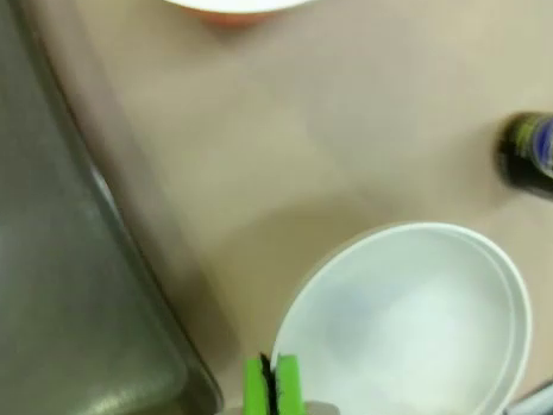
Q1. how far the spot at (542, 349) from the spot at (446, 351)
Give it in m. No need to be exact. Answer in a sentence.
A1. The Euclidean distance from the spot at (542, 349) to the spot at (446, 351) measures 0.20 meters.

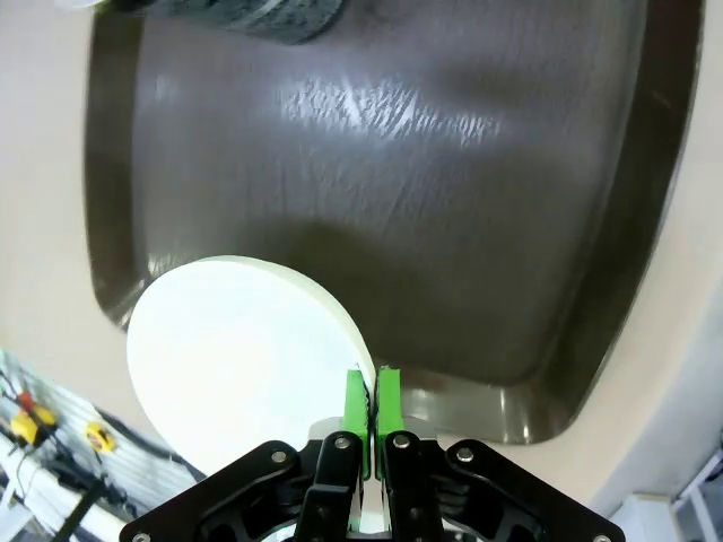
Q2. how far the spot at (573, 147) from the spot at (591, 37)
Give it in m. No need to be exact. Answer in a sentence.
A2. The Euclidean distance from the spot at (573, 147) to the spot at (591, 37) measures 0.05 meters.

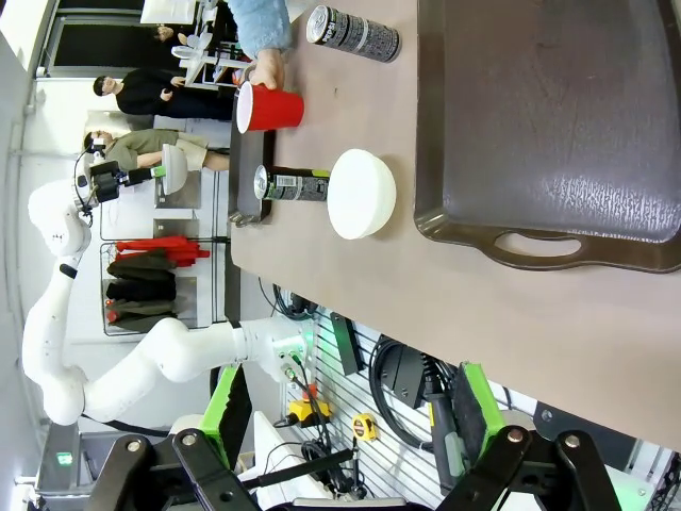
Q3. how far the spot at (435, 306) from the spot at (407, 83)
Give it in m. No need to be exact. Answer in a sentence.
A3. The Euclidean distance from the spot at (435, 306) to the spot at (407, 83) measures 0.27 meters.

